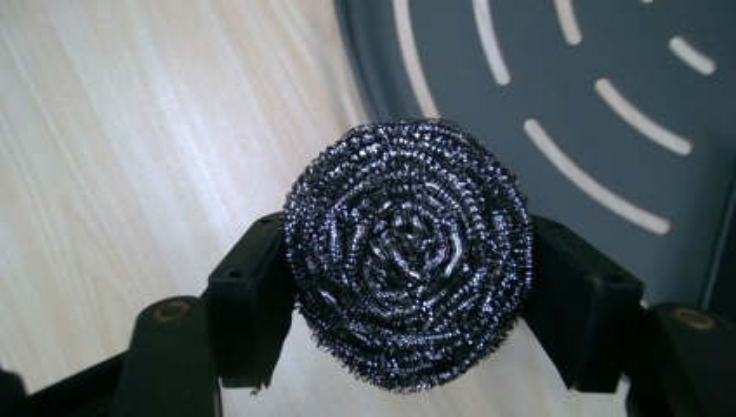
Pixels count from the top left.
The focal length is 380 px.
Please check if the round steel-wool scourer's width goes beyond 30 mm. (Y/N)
Y
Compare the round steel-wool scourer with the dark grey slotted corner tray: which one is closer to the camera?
The round steel-wool scourer
